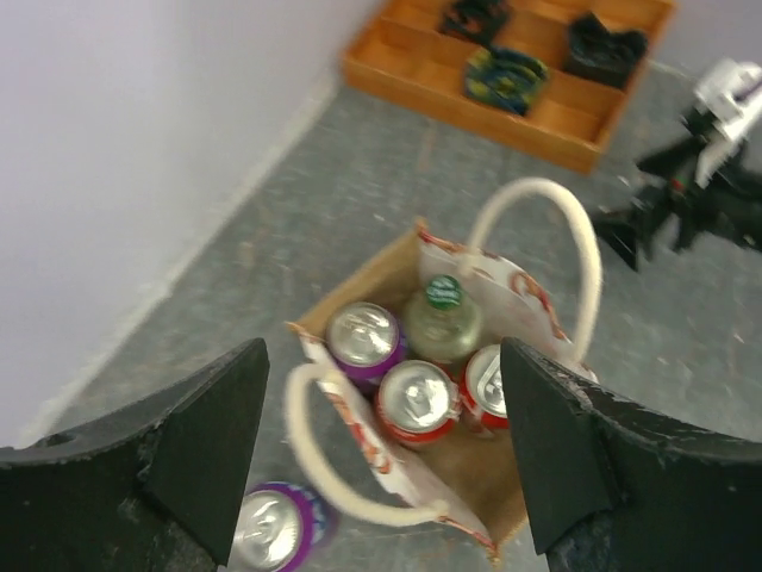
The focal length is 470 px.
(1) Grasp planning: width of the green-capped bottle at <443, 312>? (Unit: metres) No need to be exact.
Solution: The width of the green-capped bottle at <443, 312> is 0.06 metres.
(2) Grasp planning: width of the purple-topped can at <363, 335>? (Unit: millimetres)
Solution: The purple-topped can at <363, 335> is roughly 60 millimetres across.
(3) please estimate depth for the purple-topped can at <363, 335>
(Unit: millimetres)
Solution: The camera sees the purple-topped can at <363, 335> at a depth of 374 millimetres.
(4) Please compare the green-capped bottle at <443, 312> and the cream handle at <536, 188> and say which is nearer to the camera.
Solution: Of the two, the green-capped bottle at <443, 312> and the cream handle at <536, 188>, the one nearest the camera is the cream handle.
